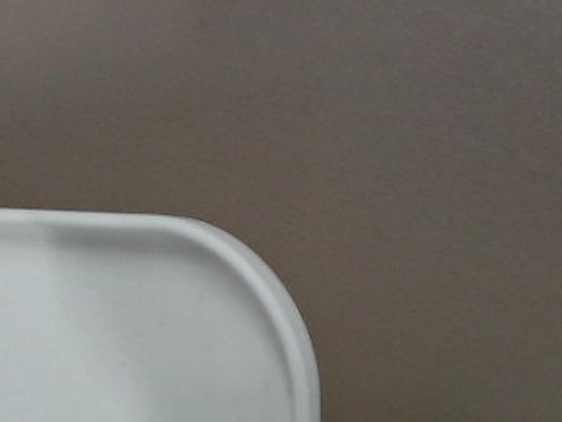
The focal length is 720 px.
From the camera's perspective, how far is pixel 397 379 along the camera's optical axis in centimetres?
23.6

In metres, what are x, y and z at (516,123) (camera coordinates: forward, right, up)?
(0.218, 0.069, 0.025)

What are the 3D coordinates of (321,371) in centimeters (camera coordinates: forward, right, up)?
(24.2, 1.4, -5.5)

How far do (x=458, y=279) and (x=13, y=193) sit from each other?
0.162m

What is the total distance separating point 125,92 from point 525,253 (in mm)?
141

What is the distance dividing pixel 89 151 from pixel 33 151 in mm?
23

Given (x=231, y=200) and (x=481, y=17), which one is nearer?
(x=481, y=17)

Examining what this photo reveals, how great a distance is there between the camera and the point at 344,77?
229 mm

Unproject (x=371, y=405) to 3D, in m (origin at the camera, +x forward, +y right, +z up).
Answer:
(0.239, 0.030, -0.065)

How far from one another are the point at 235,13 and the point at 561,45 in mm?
98

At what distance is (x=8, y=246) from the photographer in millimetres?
199

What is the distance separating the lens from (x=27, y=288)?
19.8 cm

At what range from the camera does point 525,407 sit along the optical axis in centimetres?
22.6

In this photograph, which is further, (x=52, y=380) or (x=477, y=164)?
(x=477, y=164)

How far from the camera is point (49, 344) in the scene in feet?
0.651

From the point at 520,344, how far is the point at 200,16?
0.479 feet

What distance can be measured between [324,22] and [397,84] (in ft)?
0.098

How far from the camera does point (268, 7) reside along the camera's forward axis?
9.18 inches

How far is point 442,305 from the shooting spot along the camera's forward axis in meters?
0.230

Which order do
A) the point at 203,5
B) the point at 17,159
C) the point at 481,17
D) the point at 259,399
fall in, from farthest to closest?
the point at 17,159 > the point at 203,5 > the point at 481,17 > the point at 259,399

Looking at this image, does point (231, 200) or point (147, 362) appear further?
point (231, 200)

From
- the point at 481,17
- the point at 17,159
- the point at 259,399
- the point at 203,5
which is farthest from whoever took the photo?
the point at 17,159

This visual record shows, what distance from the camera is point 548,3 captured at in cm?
21.3
